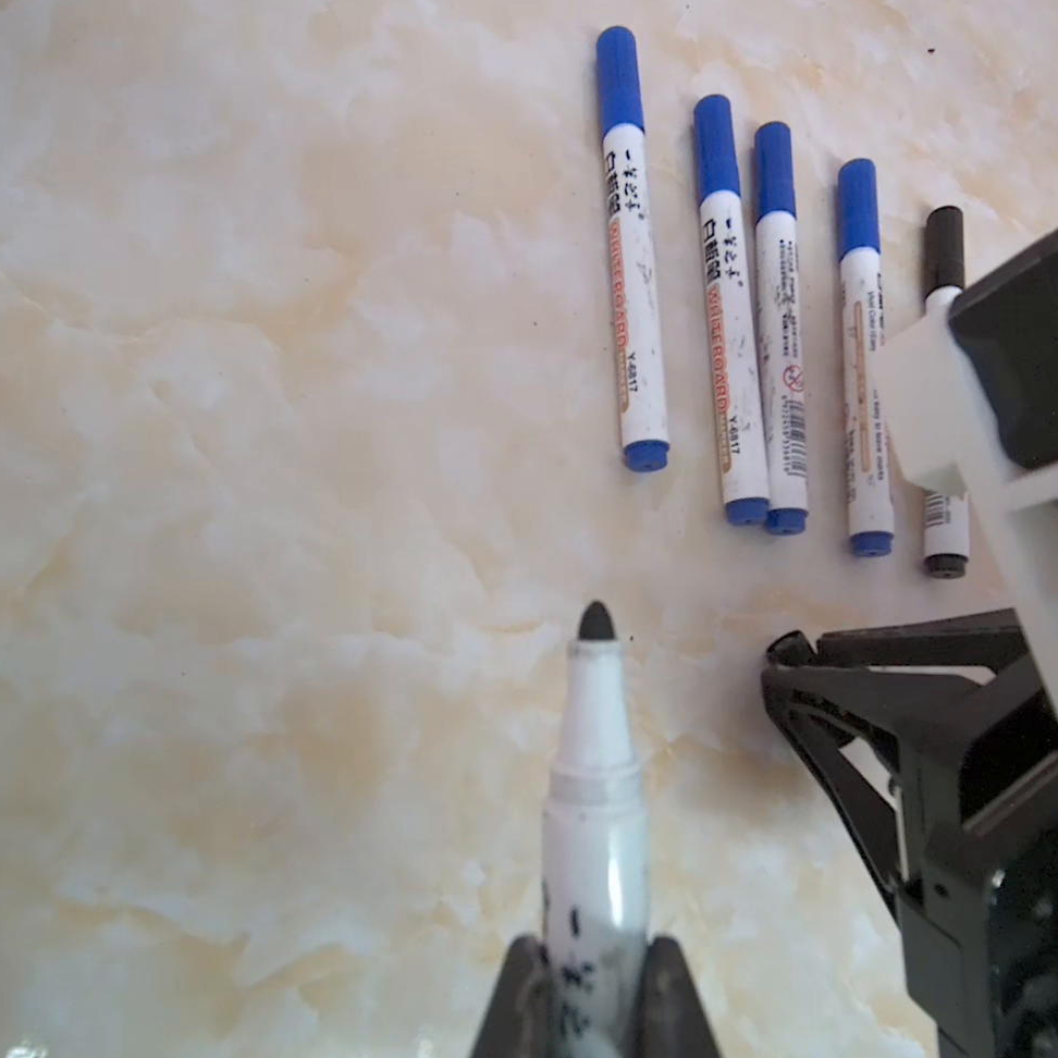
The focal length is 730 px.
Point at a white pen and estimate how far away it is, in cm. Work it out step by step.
Location: (598, 778)
Endpoints: (544, 908), (648, 908)
Span in pixels = 648 - 544 = 104 px
Real span ≈ 1.2 cm
Distance from the camera = focal length * real span / span in pixels = 730 * 1.2 / 104 = 8.4 cm
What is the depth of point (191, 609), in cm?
17.4
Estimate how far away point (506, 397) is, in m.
0.213
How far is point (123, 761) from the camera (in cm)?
16.3
